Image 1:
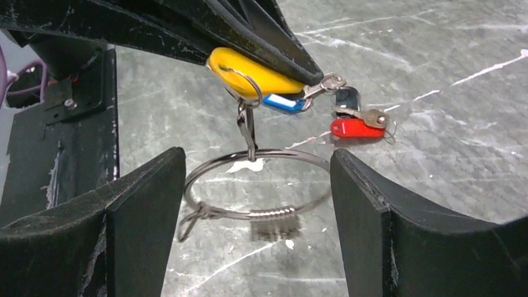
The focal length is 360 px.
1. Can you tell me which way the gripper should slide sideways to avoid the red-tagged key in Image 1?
left
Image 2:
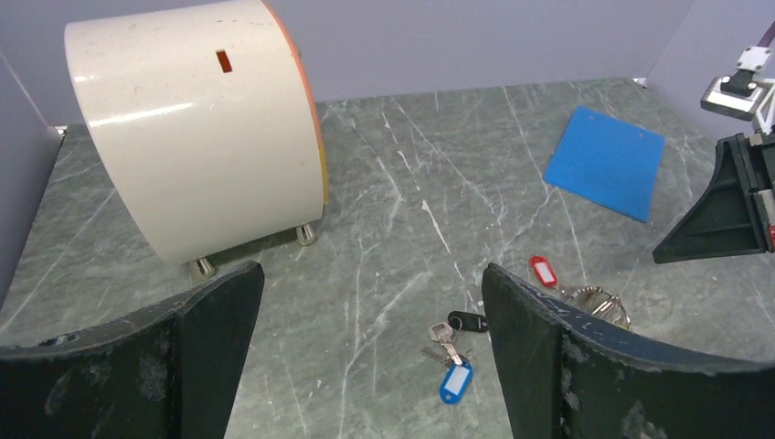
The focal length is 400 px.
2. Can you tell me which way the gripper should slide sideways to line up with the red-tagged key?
right
